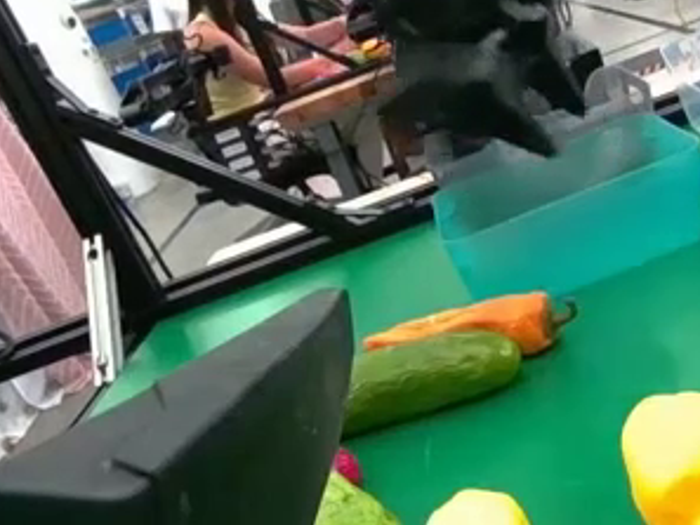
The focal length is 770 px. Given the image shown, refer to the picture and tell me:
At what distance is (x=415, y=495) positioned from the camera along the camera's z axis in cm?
43.1

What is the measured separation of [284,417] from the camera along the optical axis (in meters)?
0.089

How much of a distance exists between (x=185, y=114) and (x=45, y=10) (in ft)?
7.365

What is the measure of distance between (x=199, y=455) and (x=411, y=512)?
0.369 metres

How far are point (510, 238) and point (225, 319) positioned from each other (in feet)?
1.365

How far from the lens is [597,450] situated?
0.398 meters

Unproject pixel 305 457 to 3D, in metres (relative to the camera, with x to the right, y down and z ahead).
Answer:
(-0.005, 0.023, 0.095)

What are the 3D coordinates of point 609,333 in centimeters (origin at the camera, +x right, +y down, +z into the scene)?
(16.9, 4.7, 48.9)

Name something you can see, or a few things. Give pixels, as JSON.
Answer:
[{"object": "person", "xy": [220, 12]}]

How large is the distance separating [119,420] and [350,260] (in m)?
0.798

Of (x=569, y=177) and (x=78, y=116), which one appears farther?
(x=78, y=116)

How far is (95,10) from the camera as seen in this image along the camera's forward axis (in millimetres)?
4765

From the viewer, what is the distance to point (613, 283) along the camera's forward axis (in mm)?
543

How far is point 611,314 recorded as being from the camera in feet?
1.664

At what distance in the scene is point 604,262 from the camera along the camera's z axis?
54.2cm

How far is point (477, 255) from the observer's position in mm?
543

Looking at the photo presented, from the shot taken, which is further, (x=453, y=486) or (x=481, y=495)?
(x=453, y=486)

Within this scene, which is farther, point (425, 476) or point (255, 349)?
point (425, 476)
